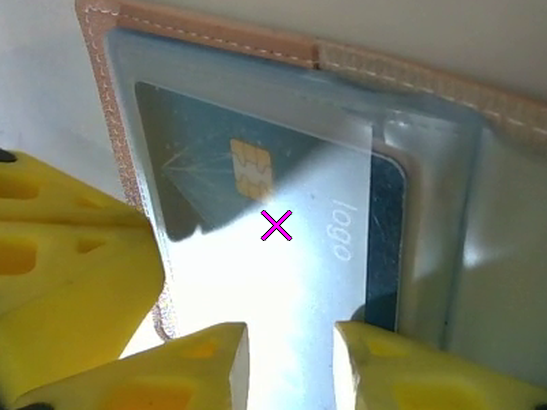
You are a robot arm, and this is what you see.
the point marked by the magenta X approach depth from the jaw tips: 1.0 cm
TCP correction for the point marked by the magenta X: 0.3 cm to the left; 1.9 cm up
